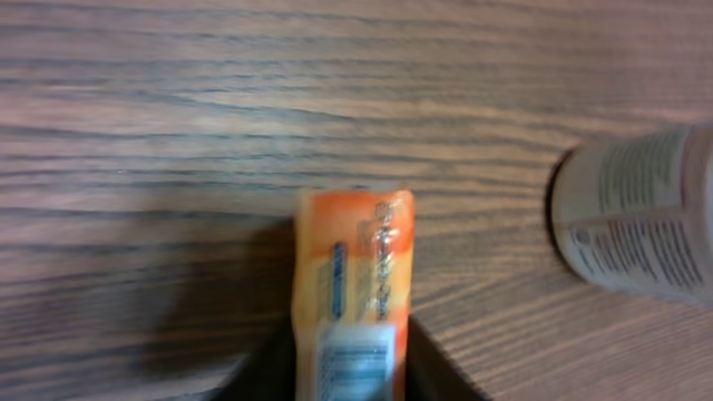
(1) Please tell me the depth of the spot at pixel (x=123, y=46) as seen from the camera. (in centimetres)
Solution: ~10.5 centimetres
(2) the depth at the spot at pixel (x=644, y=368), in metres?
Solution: ~0.177 metres
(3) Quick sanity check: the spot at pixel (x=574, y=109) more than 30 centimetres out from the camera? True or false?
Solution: false
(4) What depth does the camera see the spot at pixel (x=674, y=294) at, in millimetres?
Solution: ~123 millimetres
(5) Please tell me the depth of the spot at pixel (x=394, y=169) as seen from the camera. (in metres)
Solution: ~0.134 metres
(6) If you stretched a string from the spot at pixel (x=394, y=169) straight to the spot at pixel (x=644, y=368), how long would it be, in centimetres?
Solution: ~16.5 centimetres
